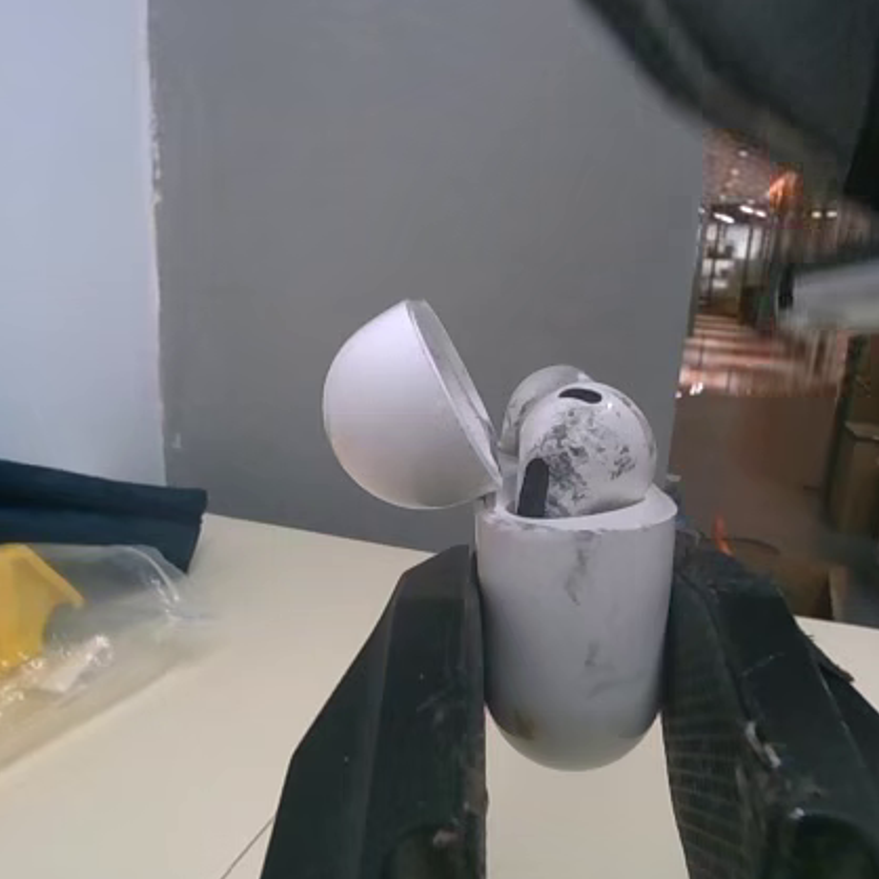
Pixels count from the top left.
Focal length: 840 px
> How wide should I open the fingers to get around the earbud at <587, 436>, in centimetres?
Maybe 1.3 cm.
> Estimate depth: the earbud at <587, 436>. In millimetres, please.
The earbud at <587, 436> sits about 79 mm away.
